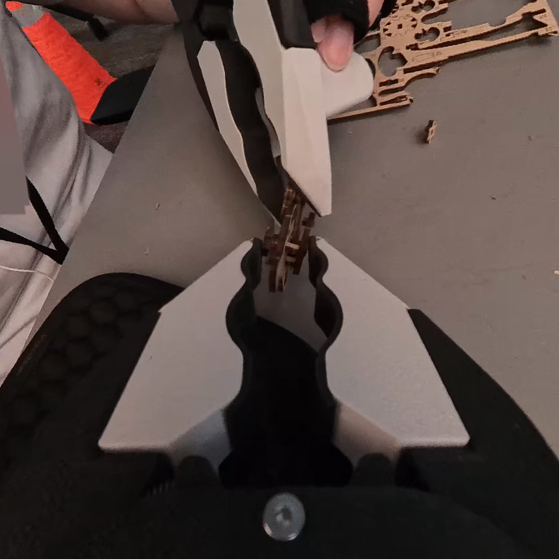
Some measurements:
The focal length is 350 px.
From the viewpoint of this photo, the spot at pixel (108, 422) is 2.7 inches away.
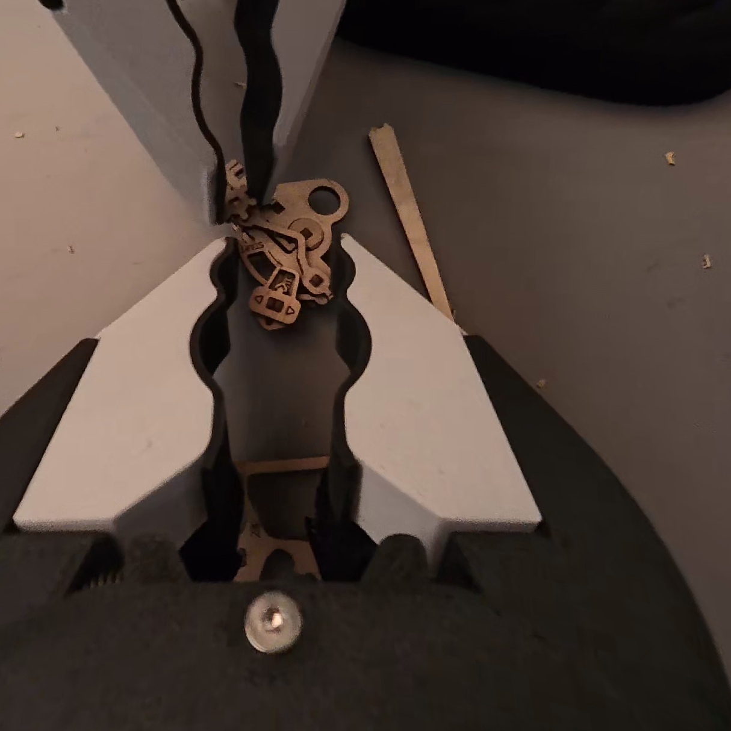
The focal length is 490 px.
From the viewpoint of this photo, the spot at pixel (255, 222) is 5.4 inches away.
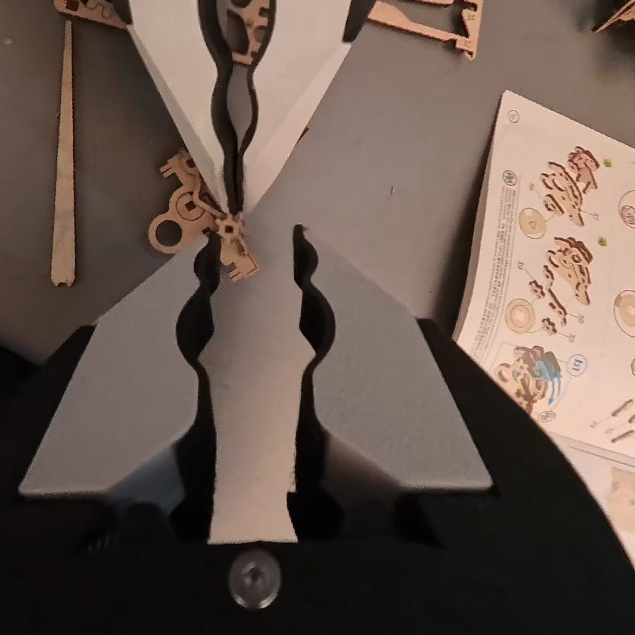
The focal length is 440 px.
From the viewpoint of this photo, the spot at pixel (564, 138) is 9.0 inches away.
